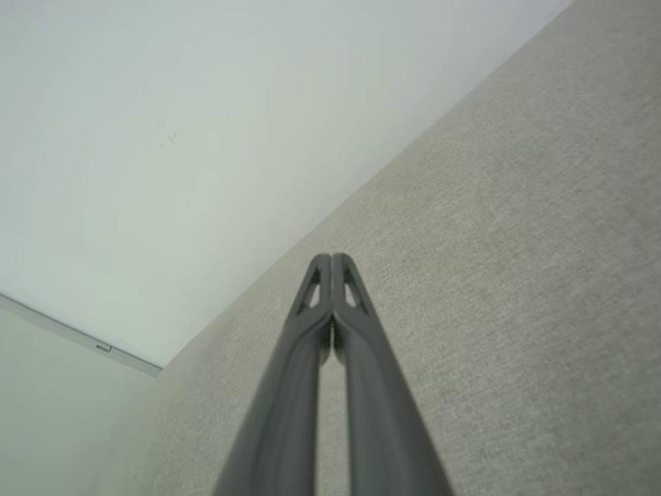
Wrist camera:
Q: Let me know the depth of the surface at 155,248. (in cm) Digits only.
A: 74.9
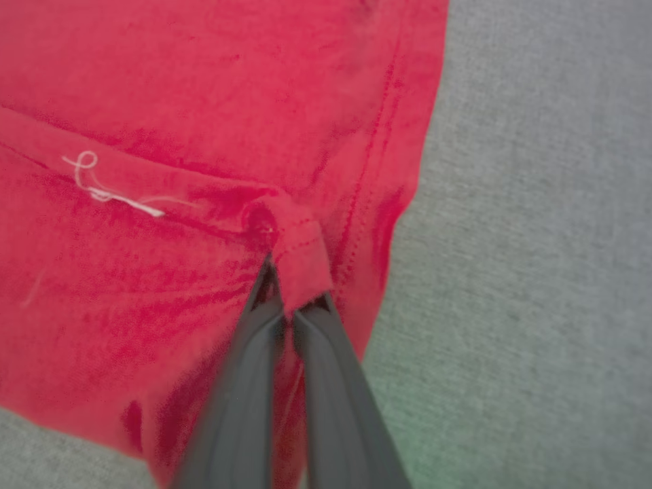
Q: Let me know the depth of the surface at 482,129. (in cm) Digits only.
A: 12.5
